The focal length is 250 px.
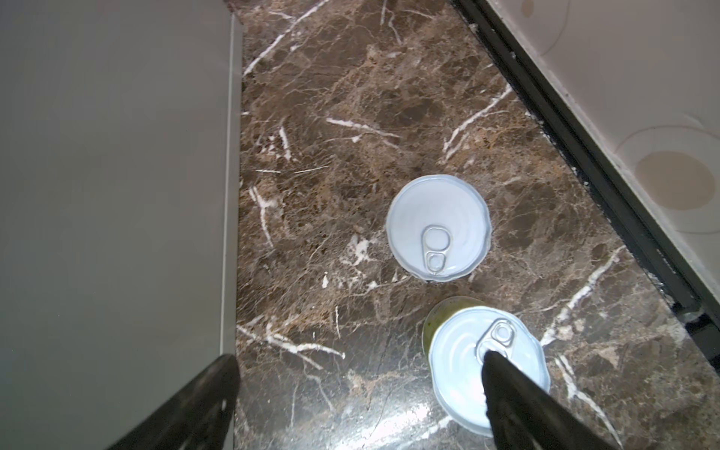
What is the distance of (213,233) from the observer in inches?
9.67

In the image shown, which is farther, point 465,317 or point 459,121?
point 459,121

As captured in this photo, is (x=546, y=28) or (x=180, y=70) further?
(x=546, y=28)

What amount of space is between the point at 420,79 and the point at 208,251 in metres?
0.27

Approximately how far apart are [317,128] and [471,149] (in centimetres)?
16.5

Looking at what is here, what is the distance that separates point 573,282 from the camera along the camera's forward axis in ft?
0.72

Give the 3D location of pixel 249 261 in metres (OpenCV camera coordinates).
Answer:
(-0.119, 0.039, 0.272)

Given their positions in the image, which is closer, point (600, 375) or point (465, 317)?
point (465, 317)

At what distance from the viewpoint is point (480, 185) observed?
0.24 metres

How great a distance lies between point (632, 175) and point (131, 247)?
45.6 cm

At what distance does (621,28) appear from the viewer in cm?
22.0

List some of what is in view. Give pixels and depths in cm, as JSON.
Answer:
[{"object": "green can", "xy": [467, 351], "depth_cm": 17.1}]

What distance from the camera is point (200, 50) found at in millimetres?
250

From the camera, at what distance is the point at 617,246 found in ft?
0.71

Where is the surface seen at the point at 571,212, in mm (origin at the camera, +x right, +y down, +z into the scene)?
(191, -9, 228)

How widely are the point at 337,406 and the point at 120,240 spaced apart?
0.21 metres

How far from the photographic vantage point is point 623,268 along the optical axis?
215 millimetres

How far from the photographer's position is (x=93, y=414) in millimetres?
141
